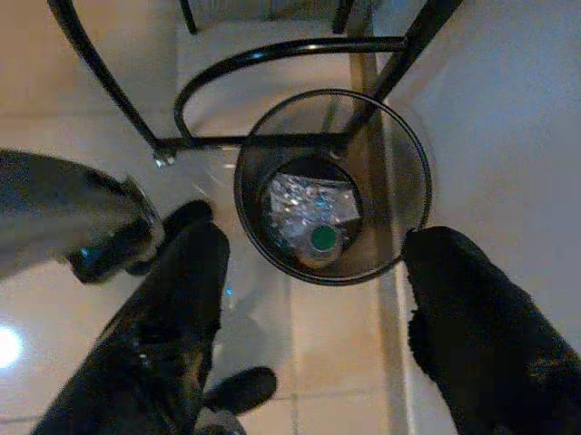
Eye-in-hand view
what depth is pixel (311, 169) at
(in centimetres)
67.0 cm
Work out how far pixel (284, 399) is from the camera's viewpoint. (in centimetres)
64.7 cm
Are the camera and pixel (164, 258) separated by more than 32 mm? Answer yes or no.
Yes
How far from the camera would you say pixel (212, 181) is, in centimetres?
66.9 cm
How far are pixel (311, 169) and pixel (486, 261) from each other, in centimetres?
59.8 cm
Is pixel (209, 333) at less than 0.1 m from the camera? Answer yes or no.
Yes
